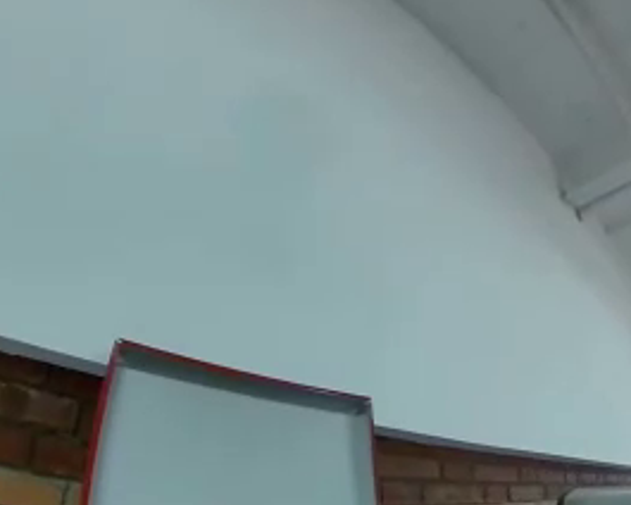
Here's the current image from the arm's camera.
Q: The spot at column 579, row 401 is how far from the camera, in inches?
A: ~38.3 inches
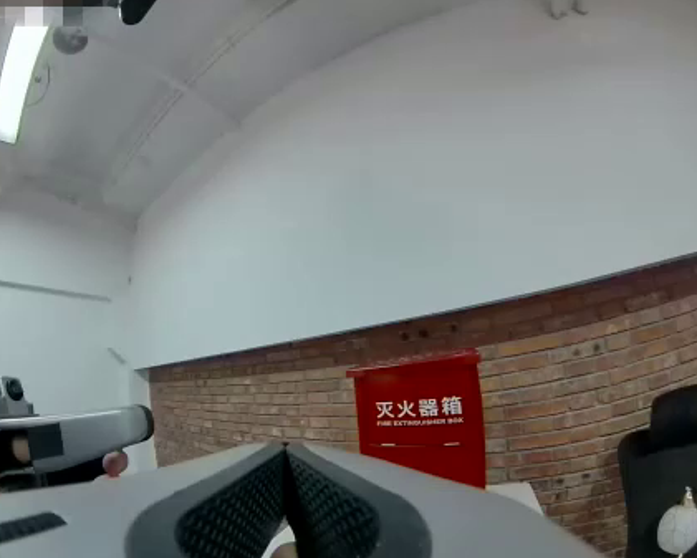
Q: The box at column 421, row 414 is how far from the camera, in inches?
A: ~23.8 inches
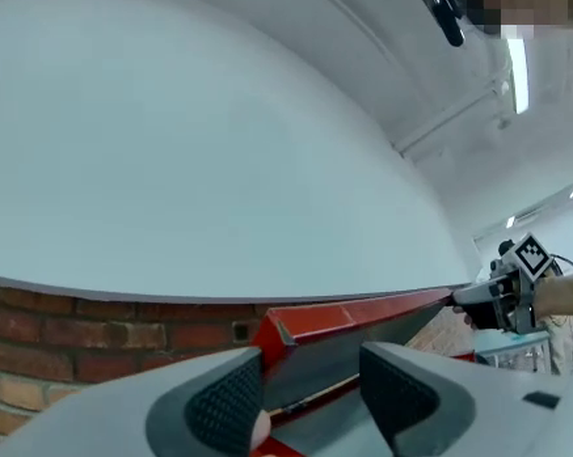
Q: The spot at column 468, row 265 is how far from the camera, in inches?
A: ~89.8 inches
